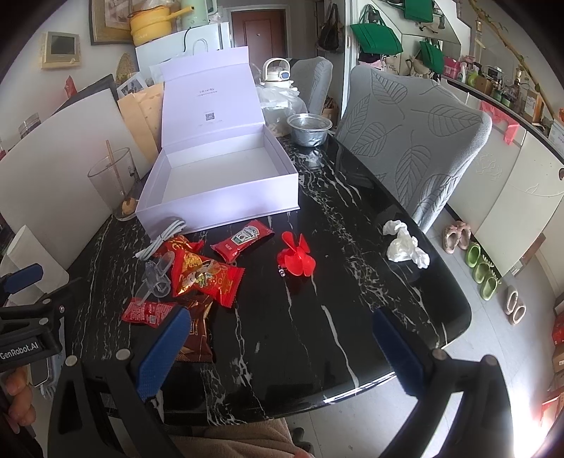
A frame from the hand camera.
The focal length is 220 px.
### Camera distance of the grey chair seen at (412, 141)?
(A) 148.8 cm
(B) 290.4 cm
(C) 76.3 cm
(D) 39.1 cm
(D) 39.1 cm

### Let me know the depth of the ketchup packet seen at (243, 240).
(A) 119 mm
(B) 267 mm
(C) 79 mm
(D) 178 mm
(B) 267 mm

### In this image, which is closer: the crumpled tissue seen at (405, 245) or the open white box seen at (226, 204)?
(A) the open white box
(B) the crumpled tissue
(B) the crumpled tissue

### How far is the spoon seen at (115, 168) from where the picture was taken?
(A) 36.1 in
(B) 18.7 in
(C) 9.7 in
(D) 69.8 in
(C) 9.7 in

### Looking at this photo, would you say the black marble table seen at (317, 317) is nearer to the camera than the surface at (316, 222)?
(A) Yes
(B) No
(A) Yes

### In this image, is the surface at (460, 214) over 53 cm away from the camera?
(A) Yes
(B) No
(A) Yes

